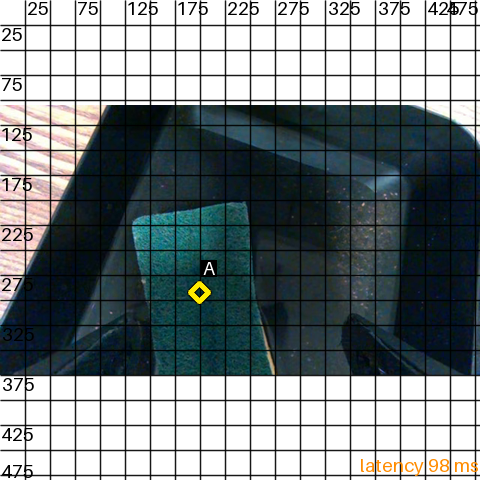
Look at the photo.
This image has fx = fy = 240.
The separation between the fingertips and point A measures 1.5 inches.
